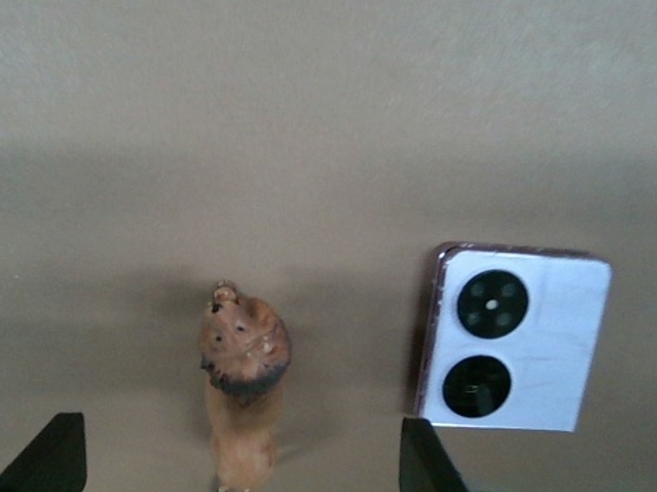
planar TCP move to the phone - 115 mm to the right, 25 mm up
tool tip to the phone along axis - 74 mm
